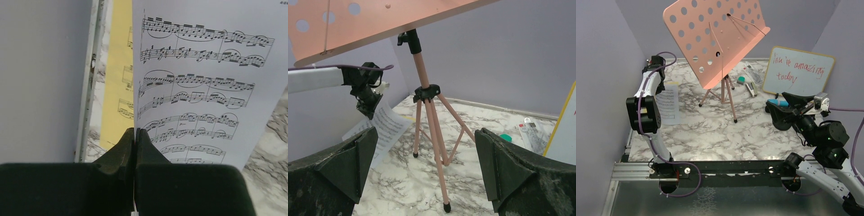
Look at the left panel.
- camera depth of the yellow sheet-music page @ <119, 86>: 0.26 metres
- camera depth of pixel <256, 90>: 0.19 metres
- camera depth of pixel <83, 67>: 0.30 metres
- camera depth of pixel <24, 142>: 0.26 metres
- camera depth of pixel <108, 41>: 0.23 metres
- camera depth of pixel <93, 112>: 0.30 metres
